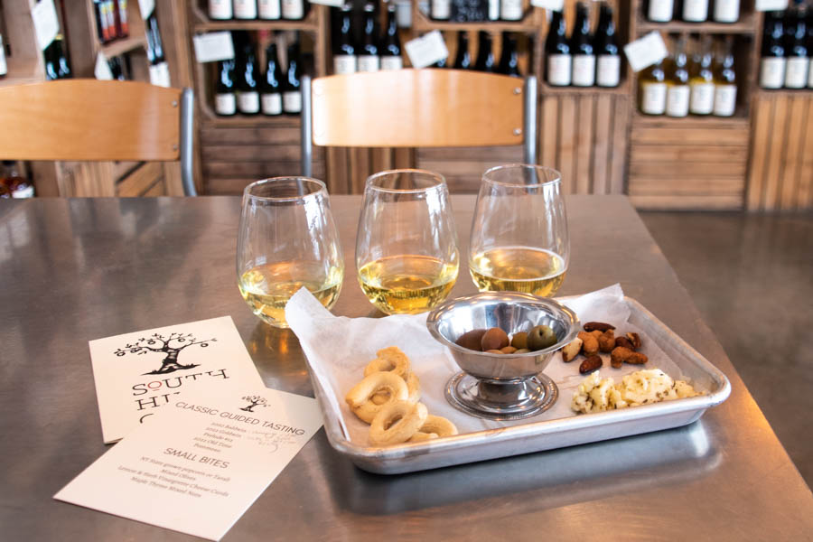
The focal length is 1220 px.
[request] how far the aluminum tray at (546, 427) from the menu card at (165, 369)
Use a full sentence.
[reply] The menu card at (165, 369) lies at a distance from the aluminum tray at (546, 427) of about 28 centimetres.
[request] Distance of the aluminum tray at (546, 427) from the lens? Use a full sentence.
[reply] The photo places the aluminum tray at (546, 427) at a depth of 71 centimetres.
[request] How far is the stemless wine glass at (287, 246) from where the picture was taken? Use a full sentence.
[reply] Seen from the camera, the stemless wine glass at (287, 246) lies at a depth of 88 centimetres.
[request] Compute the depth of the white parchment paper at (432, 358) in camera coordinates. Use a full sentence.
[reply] The distance from the camera to the white parchment paper at (432, 358) comes out to 82 centimetres.
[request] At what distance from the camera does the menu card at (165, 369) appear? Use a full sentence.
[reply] The z-distance from the camera to the menu card at (165, 369) is 85 centimetres.
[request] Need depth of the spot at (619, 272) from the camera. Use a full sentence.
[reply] In camera coordinates, the spot at (619, 272) has a depth of 100 centimetres.
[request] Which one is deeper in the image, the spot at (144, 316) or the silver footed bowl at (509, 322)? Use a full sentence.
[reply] Between the spot at (144, 316) and the silver footed bowl at (509, 322), the one that lies farther from the camera is the spot at (144, 316).
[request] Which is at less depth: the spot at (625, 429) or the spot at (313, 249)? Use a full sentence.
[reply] Between the spot at (313, 249) and the spot at (625, 429), the nearer to the camera turns out to be the spot at (625, 429).
